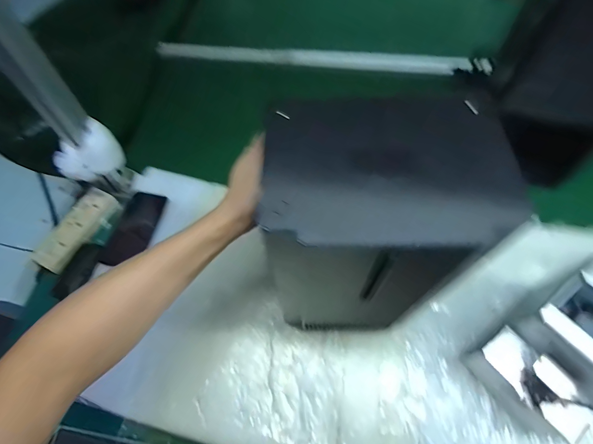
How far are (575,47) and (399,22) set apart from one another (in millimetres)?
782

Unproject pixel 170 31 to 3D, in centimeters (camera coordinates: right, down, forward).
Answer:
(-36.4, -54.7, 96.9)

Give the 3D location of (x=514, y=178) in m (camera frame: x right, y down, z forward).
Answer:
(0.157, -0.031, 0.260)

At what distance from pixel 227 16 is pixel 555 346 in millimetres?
1229

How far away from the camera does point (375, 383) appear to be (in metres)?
0.522

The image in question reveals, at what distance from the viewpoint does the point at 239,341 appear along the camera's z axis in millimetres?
552

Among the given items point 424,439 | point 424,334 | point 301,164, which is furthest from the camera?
point 424,334

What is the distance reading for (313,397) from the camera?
0.518 m

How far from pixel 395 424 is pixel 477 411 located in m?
0.118

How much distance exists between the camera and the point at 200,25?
1109 mm

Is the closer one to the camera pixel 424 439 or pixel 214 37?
pixel 424 439

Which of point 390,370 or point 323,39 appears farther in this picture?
point 323,39

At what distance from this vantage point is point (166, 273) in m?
0.351

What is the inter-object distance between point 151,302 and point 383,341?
1.192ft

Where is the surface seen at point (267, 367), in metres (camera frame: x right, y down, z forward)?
(-0.047, 0.227, 0.534)

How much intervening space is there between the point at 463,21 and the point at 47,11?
1365mm

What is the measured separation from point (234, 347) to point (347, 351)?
0.584 feet

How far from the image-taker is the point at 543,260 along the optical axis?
60.5 centimetres

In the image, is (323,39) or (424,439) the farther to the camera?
(323,39)

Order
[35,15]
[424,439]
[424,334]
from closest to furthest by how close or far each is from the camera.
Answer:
1. [424,439]
2. [424,334]
3. [35,15]

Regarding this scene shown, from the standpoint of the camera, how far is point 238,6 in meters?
1.122

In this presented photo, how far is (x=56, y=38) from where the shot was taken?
112.3 centimetres

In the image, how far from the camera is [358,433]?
49.4 centimetres
